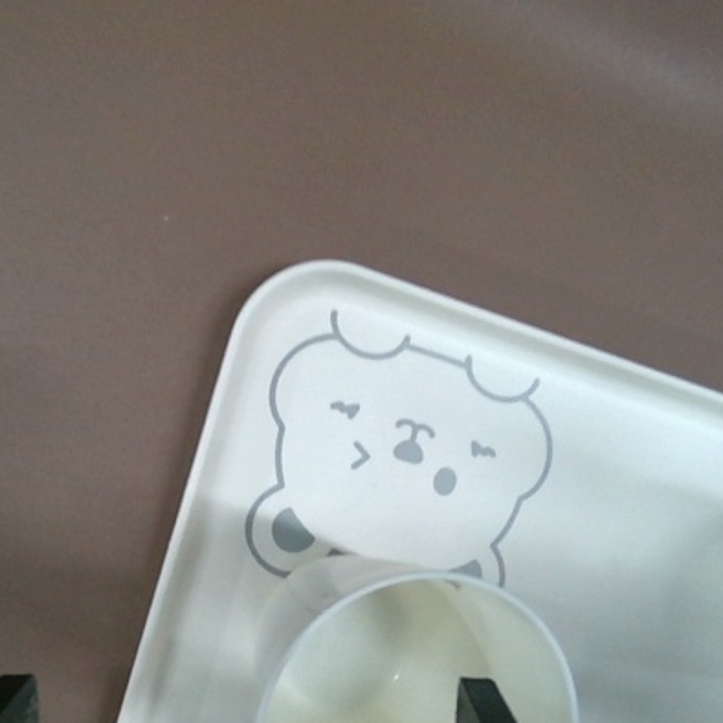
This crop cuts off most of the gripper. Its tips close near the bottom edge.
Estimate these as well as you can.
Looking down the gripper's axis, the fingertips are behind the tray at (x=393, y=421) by 8.2 centimetres.
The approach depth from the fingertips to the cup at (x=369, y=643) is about 7.0 centimetres.
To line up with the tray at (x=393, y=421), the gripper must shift right.
